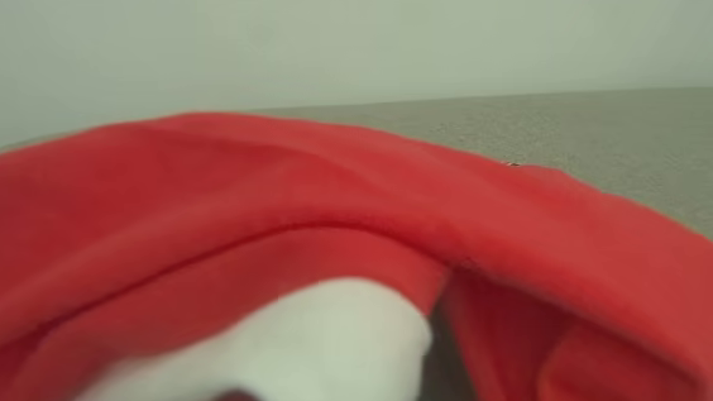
Relative to the camera, point x=673, y=99 is deeper than point x=96, y=6 by 3.7 inches.
The estimated depth of point x=91, y=65 from the camera is 15.7 inches.
From the viewpoint of this photo, point x=171, y=55 is 16.1 inches away.
The distance between the camera and point x=326, y=39 comes out to 16.9 inches.
Straight-line distance, point x=326, y=39 to point x=171, y=55: 4.0 inches.
The camera is separated from point x=358, y=58 by 17.5 inches.
